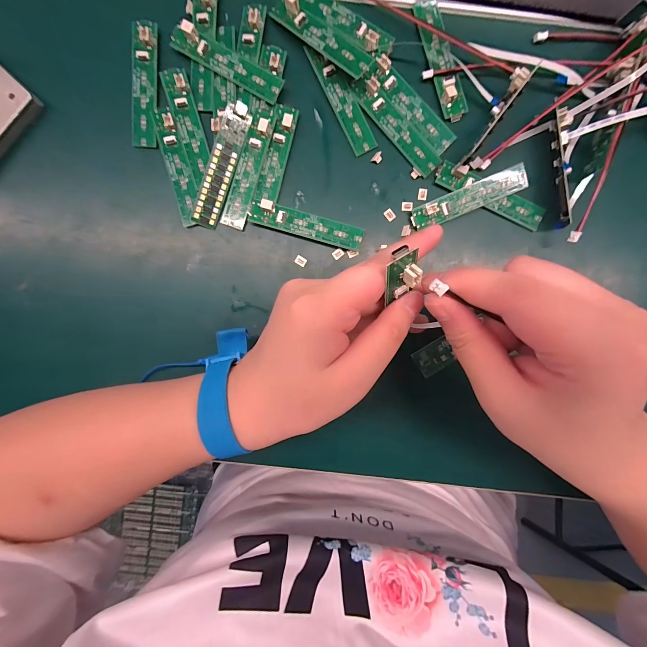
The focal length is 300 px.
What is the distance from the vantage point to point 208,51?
0.205 m

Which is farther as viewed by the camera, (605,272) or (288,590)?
(605,272)

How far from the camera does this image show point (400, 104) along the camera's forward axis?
21.2cm

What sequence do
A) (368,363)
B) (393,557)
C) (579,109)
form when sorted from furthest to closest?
1. (579,109)
2. (393,557)
3. (368,363)

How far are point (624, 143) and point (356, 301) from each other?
24.9 centimetres

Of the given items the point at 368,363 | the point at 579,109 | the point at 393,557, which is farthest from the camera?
the point at 579,109

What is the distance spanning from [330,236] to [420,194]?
0.074 m

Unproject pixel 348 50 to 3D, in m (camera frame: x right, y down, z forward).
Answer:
(0.017, -0.183, 0.198)

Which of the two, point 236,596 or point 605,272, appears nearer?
point 236,596

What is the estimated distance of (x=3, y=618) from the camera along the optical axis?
5.71 inches

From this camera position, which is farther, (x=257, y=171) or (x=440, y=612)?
(x=257, y=171)

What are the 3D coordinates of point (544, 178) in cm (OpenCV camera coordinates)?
(16.0, -10.5, 21.4)

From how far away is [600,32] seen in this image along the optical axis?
212mm

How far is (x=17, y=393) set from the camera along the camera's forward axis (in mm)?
231

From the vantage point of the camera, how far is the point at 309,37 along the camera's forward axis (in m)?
0.201

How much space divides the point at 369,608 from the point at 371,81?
32.2 cm

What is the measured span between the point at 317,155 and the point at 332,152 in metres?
0.011

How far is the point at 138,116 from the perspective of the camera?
0.695 ft

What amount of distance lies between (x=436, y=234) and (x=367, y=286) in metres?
0.046

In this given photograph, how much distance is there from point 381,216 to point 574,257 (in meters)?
0.149

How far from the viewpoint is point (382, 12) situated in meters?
0.209

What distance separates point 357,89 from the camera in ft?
0.693

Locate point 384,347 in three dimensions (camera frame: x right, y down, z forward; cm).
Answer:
(2.9, 1.1, 14.1)
